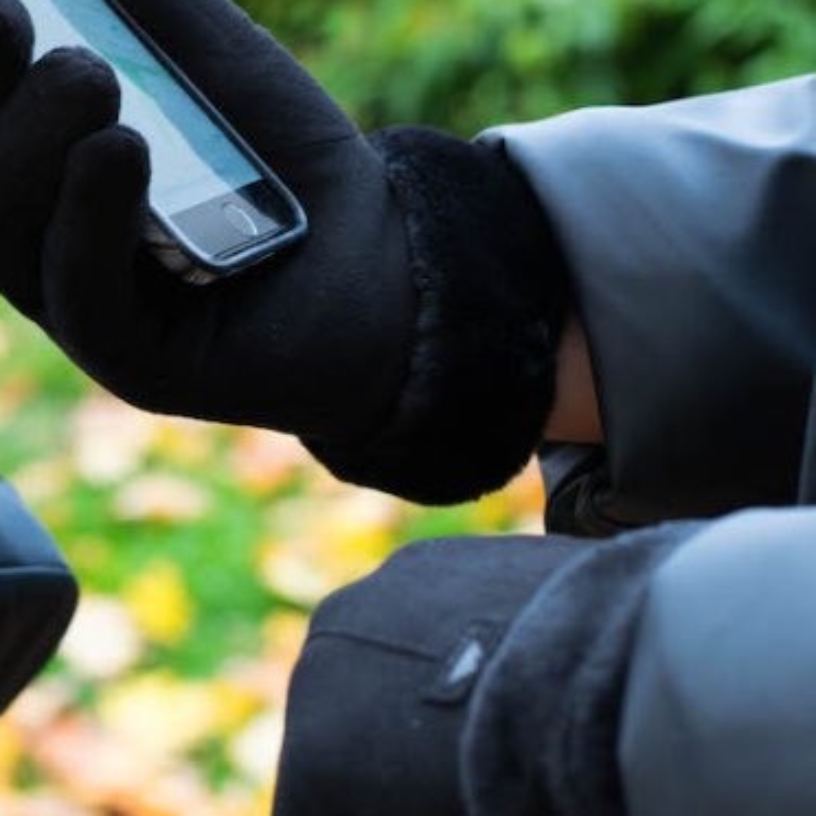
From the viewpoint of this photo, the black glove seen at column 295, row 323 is 68.9 cm away.
